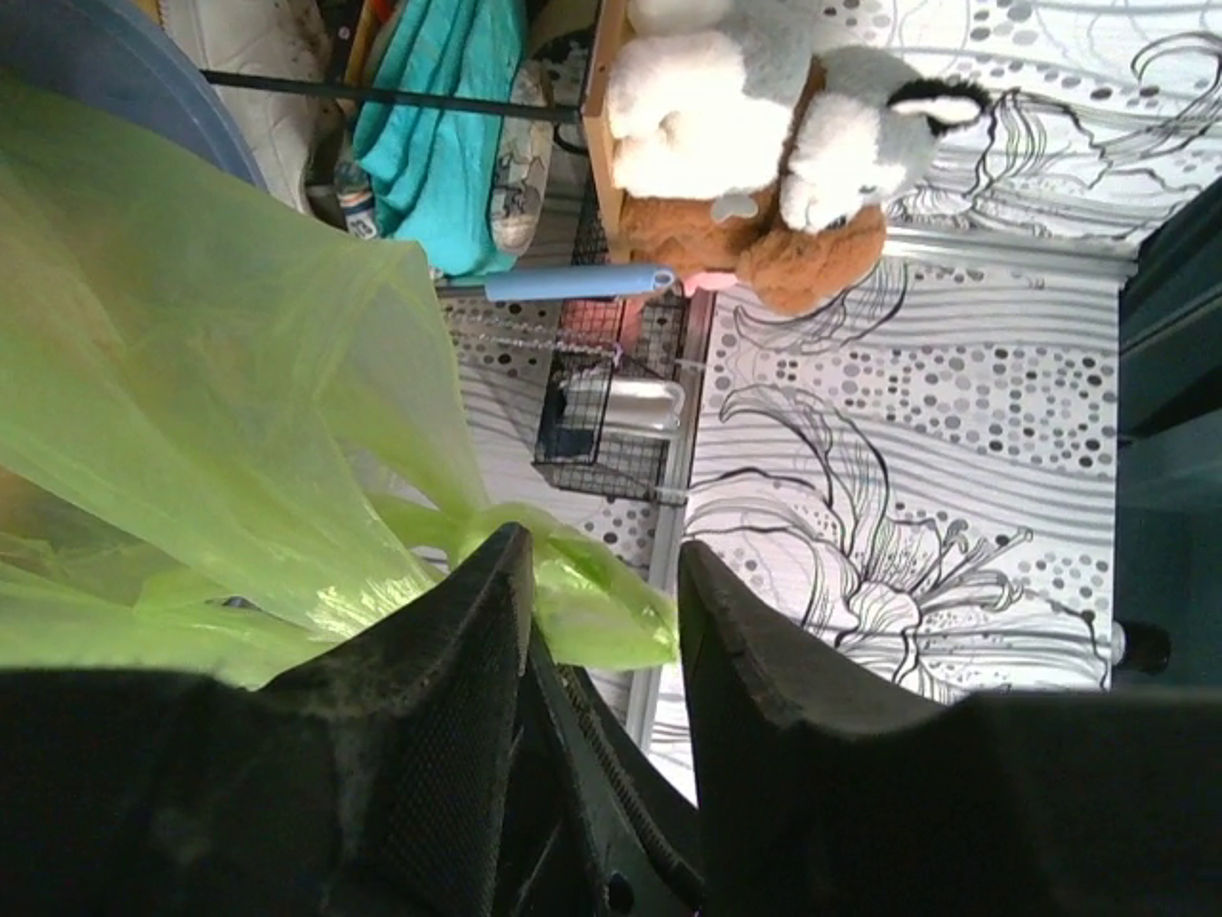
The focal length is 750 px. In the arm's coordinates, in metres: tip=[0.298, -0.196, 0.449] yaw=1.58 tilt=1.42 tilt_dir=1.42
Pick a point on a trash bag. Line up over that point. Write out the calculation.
Trash bag: at (210, 348)
Where the gripper would land: (255, 488)
Gap right in the image ≈ 0.034 m (measured parallel to the ground, though from here the point appears left of the landing spot)
Gap up in the image ≈ 0.001 m
Image right, in the arm's axes = (cos(yaw), sin(yaw)) = (cos(1.58), sin(1.58)) = (-0.009, 1.000)
Image up, in the arm's axes = (-sin(yaw), cos(yaw)) = (-1.000, -0.009)
Move = gap right × image right + gap up × image up = 0.034 × (-0.009, 1.000) + 0.001 × (-1.000, -0.009) = (-0.001, 0.034) m
Target = tip + move = (0.298, -0.196) + (-0.001, 0.034) = (0.297, -0.162) m
Length of the move = √((-0.001)² + 0.034²) = 0.034 m
Lined up before moving (within 0.02 m)? 0.034 ≥ 0.02, so no
